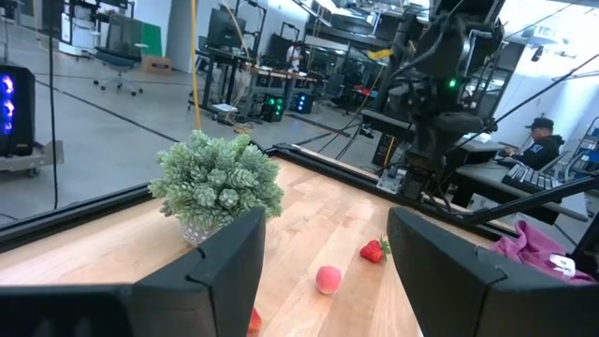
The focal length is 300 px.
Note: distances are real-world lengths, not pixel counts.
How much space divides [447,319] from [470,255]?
0.02 metres

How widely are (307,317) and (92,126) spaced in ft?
10.19

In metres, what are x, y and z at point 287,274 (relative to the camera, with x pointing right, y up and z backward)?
(-0.017, -0.128, -0.374)

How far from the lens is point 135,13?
4.43 m

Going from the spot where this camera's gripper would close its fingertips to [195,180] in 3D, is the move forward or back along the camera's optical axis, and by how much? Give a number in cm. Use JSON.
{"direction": "forward", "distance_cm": 21.9}

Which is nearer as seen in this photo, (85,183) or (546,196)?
(546,196)

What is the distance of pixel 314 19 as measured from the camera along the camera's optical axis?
4.36 metres

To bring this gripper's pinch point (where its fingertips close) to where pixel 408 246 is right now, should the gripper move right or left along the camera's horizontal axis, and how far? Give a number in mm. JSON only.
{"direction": "right", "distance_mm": 21}

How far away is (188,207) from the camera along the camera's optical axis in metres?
0.32

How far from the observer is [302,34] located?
4.40 m

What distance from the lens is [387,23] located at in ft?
13.84

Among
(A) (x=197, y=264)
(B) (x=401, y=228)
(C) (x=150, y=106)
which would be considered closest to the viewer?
(A) (x=197, y=264)

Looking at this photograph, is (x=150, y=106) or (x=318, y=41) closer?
(x=150, y=106)

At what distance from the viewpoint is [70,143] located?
227.8 centimetres

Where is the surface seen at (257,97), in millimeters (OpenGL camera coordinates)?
(-590, 982, -4056)

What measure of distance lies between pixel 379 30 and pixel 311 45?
988mm

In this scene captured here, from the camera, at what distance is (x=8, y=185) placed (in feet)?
5.38

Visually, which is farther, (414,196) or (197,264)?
(414,196)

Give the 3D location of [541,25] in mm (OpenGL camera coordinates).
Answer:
(2948, 1791, -3692)

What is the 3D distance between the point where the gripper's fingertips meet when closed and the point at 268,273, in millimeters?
282

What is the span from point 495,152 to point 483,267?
145.5cm

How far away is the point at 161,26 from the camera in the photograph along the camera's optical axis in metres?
4.77

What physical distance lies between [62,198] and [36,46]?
3.52m

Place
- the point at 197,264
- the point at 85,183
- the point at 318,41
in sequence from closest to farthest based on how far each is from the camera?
the point at 197,264
the point at 85,183
the point at 318,41

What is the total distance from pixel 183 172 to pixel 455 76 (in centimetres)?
41.0

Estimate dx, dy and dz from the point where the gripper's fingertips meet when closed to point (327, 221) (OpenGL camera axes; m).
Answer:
(0.035, -0.070, -0.431)

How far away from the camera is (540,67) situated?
12.444 feet
